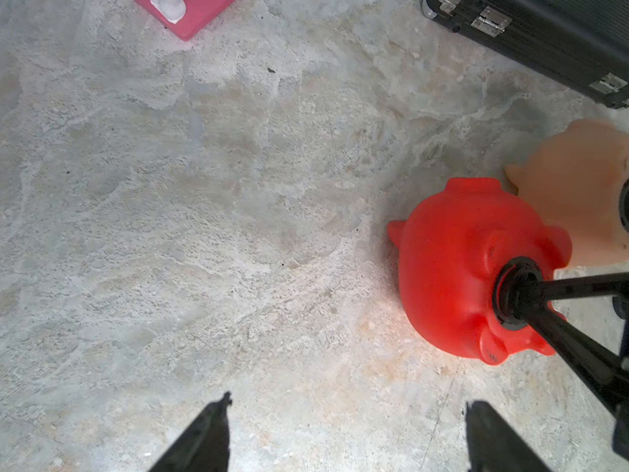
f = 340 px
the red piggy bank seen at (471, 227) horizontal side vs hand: right
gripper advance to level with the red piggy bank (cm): 12.6
